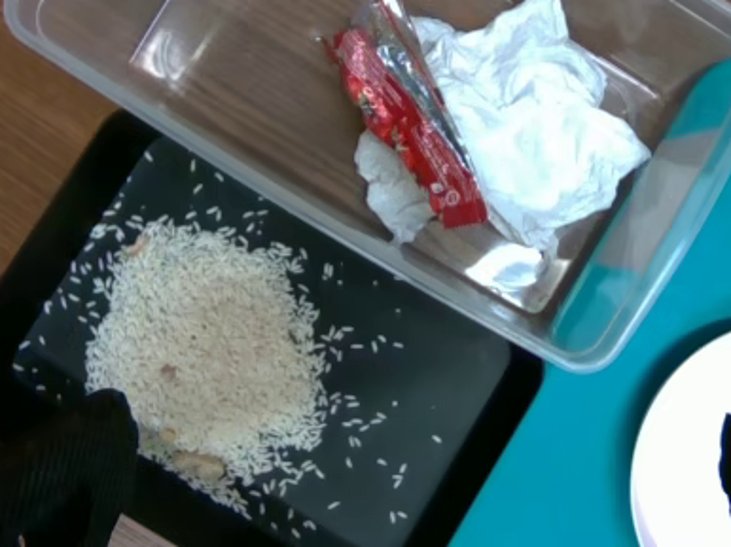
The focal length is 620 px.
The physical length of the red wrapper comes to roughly 12cm.
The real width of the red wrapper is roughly 4cm.
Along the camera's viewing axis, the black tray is 36cm out.
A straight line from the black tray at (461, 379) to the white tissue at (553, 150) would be 14cm long.
